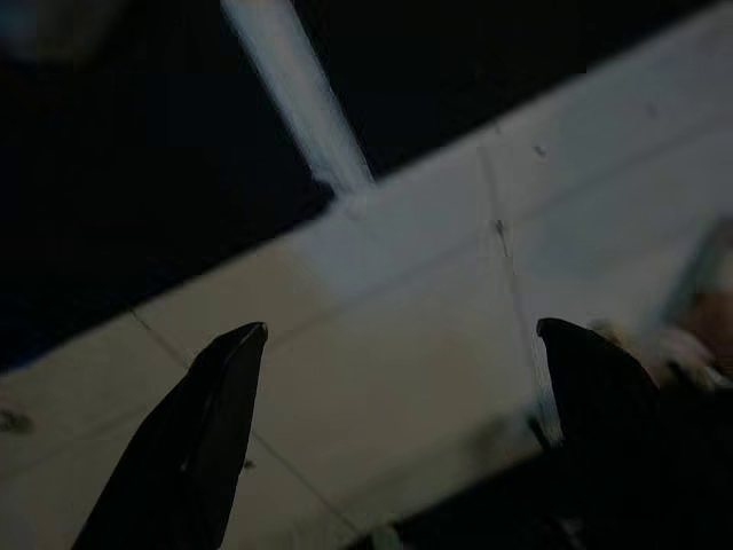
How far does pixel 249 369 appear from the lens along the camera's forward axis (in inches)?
3.97

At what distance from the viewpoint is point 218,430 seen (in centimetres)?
8.0

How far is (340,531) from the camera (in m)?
1.097

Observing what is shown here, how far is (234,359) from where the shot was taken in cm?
9.2

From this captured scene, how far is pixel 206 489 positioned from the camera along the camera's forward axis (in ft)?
0.238
